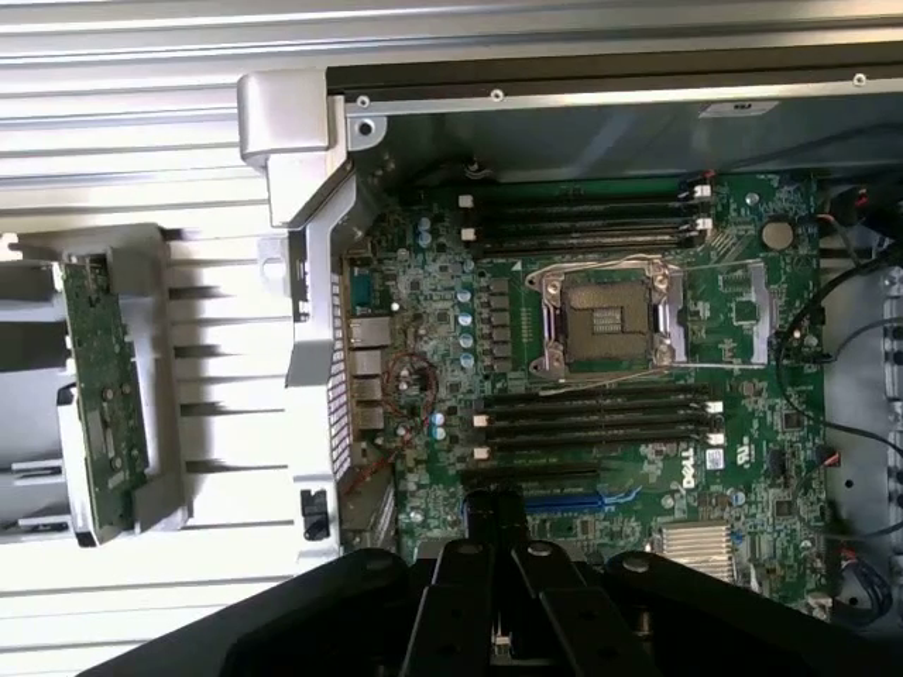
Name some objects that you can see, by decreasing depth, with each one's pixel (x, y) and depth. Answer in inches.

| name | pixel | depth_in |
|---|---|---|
| green circuit board | [480, 322] | 14.1 |
| green motherboard | [634, 401] | 14.0 |
| green circuit board | [109, 402] | 12.6 |

